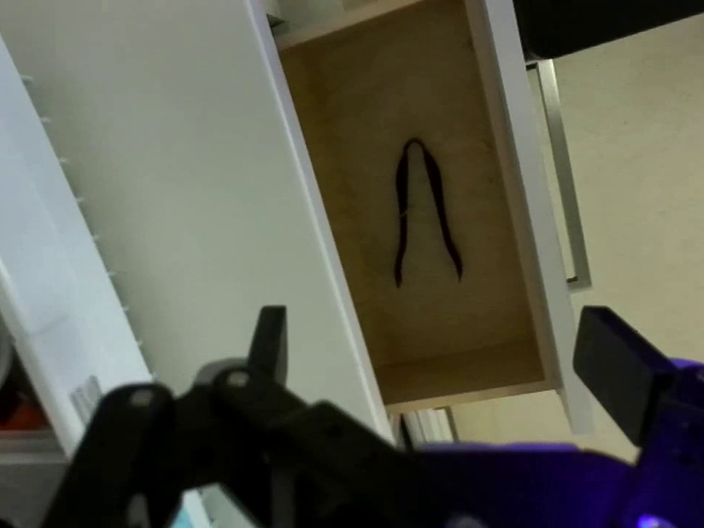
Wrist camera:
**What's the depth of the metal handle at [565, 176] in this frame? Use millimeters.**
507 mm

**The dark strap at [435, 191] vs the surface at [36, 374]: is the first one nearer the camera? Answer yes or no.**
No

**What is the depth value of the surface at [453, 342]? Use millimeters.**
625 mm

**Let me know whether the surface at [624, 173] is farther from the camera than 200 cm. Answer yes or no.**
No

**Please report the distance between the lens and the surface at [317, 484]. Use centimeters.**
8.6 cm

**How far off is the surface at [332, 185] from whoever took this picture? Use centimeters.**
58.8 cm

